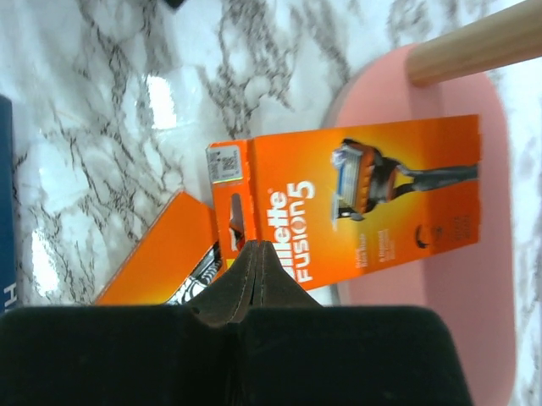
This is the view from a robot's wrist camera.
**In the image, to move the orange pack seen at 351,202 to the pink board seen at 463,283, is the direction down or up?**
down

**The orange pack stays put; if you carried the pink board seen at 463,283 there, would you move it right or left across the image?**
left

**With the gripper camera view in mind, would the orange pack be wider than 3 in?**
yes

